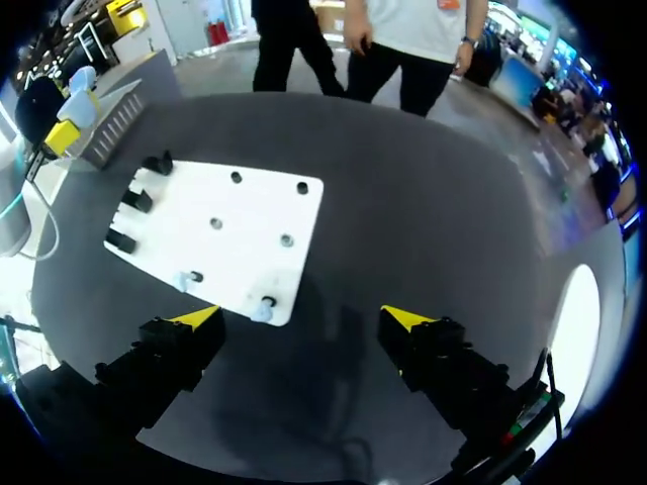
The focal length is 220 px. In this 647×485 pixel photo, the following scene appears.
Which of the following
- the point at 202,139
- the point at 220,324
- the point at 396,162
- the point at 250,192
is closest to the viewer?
the point at 220,324

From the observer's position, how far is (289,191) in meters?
0.229

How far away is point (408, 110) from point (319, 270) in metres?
0.851

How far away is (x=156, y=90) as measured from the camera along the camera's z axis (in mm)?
736

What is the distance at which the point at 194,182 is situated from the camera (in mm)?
238

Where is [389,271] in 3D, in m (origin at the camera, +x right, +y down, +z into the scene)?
(0.079, 0.035, 0.203)

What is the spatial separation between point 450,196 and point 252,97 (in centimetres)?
35.1

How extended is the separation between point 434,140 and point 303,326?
31.6cm

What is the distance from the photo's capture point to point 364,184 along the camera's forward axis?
0.239 meters

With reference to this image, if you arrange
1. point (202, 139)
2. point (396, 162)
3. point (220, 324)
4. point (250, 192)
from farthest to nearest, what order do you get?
point (202, 139) > point (396, 162) > point (250, 192) > point (220, 324)

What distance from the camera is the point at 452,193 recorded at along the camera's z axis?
0.236 metres

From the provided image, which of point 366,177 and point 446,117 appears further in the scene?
point 446,117

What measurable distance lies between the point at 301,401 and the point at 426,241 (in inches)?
8.30

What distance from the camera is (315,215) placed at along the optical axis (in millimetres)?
220

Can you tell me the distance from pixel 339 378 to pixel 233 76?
243.1 cm

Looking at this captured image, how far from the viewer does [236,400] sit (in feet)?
0.517

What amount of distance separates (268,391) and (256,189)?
21.4 centimetres

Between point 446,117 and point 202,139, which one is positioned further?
point 446,117

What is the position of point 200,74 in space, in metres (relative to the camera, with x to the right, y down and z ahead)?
(-1.312, -1.927, 1.742)

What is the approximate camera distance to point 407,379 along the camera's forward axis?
0.065 metres

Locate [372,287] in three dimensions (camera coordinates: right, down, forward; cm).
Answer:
(6.0, 5.0, 19.8)

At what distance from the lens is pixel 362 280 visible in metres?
0.201
